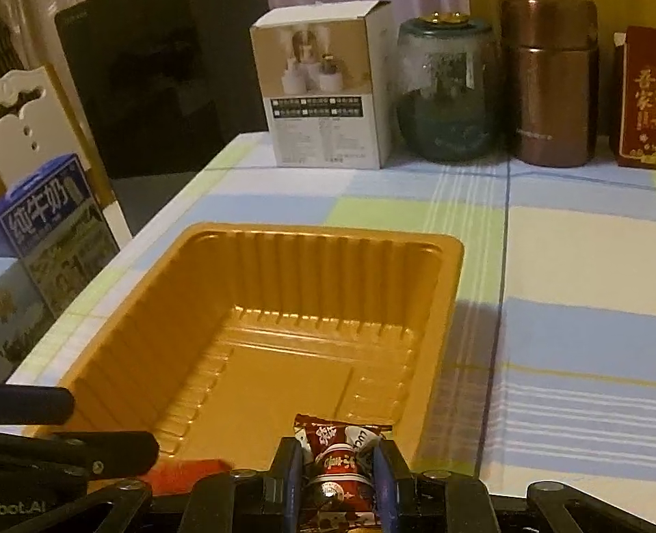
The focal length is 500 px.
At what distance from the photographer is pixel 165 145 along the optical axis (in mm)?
901

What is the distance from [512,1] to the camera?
475mm

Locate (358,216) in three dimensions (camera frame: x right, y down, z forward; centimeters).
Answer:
(3.0, -5.0, 50.9)

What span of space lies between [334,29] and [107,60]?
53.5 centimetres

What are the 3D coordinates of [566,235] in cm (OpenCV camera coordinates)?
(21.6, -3.3, 43.0)

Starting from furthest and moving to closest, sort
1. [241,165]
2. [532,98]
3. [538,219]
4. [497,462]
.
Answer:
[241,165] → [532,98] → [538,219] → [497,462]

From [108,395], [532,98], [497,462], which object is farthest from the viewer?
[532,98]

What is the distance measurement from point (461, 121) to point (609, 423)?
1.238ft

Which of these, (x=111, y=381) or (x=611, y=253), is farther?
(x=611, y=253)

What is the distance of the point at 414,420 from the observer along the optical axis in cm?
22.2

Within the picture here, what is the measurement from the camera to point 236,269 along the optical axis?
39.5 centimetres

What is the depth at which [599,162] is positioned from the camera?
536mm

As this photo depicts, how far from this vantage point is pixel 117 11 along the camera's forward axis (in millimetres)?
757

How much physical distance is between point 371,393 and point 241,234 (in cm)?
15.4

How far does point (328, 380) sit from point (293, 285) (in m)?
0.084

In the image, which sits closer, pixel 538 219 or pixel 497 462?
pixel 497 462

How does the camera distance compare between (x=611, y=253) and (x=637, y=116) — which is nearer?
(x=611, y=253)

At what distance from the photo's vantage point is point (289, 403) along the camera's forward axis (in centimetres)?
32.1

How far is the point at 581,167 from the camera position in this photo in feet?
1.743

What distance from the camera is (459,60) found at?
51.0 centimetres

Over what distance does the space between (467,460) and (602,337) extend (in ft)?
0.462

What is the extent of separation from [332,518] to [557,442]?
20.1 centimetres

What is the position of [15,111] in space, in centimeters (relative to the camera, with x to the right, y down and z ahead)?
(-86.1, -45.7, 118.9)
